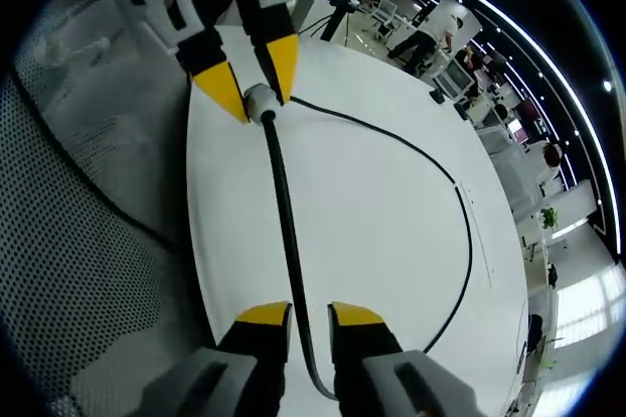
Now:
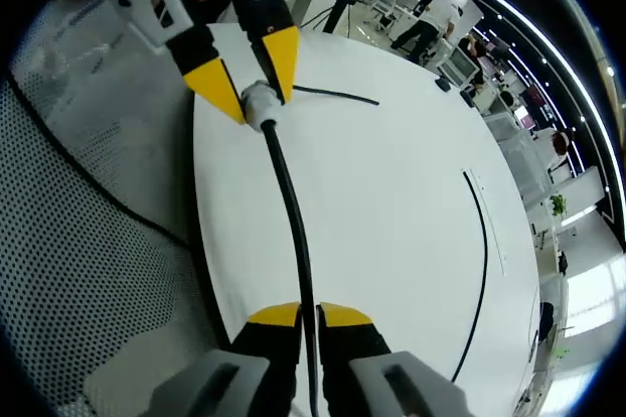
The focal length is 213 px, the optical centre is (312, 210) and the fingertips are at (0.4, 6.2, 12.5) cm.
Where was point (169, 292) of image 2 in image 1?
[156, 293]
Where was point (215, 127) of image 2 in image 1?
[212, 128]
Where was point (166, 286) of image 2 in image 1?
[153, 287]
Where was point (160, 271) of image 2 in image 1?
[148, 272]
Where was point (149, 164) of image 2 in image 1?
[141, 164]
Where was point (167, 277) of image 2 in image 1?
[155, 278]
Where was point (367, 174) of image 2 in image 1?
[358, 185]
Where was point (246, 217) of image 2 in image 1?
[236, 220]
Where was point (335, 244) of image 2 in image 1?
[324, 248]
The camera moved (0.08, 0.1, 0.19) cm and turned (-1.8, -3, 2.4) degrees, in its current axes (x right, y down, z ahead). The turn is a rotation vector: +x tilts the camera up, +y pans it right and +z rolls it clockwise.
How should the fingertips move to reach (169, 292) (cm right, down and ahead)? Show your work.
Match in image 1: (156, 293)
Lens distortion: too large to triangulate
Depth ~ 13.2 cm
Right of the camera ~ -11.4 cm
Down from the camera ~ 6.5 cm
Offset = (right, down, depth) - fingertips = (-11.4, 6.5, 13.2) - (0.4, 6.2, 12.5) = (-11.8, 0.3, 0.7) cm
Between the fingers? no
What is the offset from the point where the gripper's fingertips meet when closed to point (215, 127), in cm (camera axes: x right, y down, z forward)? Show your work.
Match in image 1: (212, 128)
Lens distortion: too large to triangulate
Depth ~ 21.7 cm
Right of the camera ~ -11.3 cm
Down from the camera ~ -9.8 cm
Offset = (right, down, depth) - fingertips = (-11.3, -9.8, 21.7) - (0.4, 6.2, 12.5) = (-11.7, -16.0, 9.2) cm
Between the fingers? no
